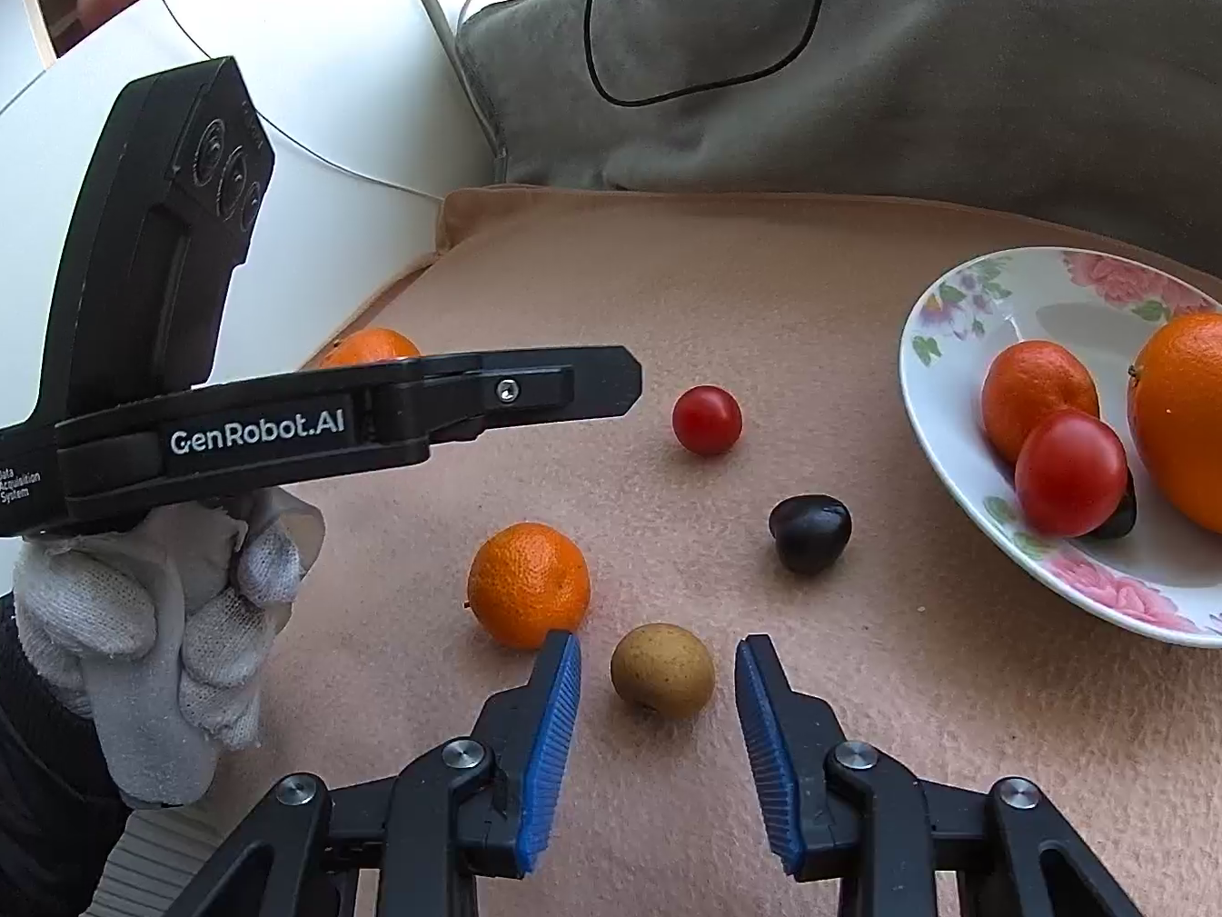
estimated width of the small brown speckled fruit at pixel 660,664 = 2.6 centimetres
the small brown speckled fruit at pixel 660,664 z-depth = 13.0 centimetres
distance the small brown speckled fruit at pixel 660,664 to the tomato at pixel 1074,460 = 11.4 centimetres
